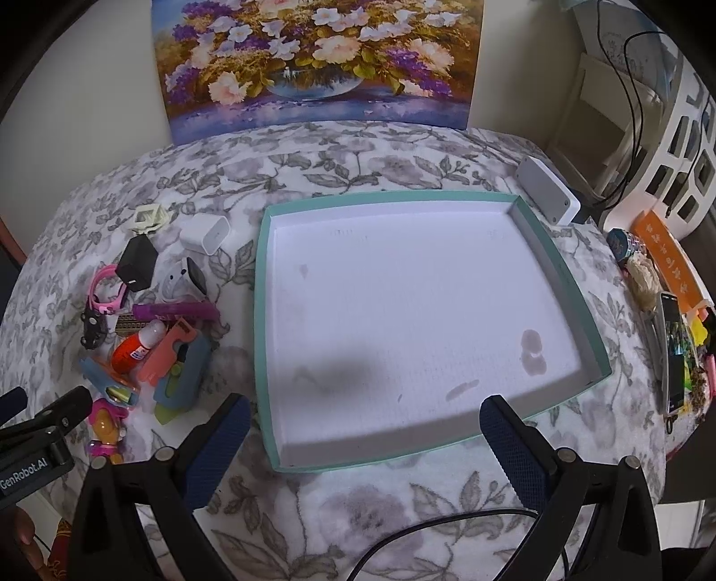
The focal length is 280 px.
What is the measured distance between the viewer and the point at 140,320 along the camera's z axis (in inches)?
7.05

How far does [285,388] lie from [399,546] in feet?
0.473

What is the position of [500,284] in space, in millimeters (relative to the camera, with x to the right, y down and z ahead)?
(132, -28, 239)

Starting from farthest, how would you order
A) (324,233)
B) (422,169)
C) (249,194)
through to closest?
(422,169) → (249,194) → (324,233)

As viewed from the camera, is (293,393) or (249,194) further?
(249,194)

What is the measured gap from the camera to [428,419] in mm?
183

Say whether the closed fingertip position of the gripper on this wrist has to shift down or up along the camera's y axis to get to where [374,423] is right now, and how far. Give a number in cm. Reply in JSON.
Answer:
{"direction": "down", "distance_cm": 4.0}

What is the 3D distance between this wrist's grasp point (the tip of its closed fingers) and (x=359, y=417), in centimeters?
6.5

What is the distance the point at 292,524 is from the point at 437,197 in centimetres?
32.1

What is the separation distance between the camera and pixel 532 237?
262mm

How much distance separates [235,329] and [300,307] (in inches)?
2.33

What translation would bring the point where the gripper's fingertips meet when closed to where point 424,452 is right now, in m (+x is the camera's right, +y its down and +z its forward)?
(0.038, 0.051, 0.026)

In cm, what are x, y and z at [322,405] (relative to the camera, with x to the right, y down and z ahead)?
(-2.8, 6.4, 18.6)

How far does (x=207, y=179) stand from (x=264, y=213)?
171 mm

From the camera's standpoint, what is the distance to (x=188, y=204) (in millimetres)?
289

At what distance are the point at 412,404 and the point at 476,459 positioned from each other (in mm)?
66

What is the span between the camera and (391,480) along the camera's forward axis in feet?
0.536

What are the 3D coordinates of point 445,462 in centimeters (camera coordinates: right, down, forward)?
(5.8, 10.5, 16.9)

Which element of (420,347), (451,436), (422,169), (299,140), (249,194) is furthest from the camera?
(299,140)

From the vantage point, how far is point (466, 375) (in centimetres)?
19.8

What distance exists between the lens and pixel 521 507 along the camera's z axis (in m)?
0.147

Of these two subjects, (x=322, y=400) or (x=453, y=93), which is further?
(x=453, y=93)

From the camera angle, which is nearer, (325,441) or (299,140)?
(325,441)

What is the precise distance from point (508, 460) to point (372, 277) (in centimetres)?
18.5

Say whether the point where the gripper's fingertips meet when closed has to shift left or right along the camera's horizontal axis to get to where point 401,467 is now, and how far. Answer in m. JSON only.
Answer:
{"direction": "right", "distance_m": 0.026}

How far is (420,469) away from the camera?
167 millimetres

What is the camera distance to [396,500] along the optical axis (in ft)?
0.513
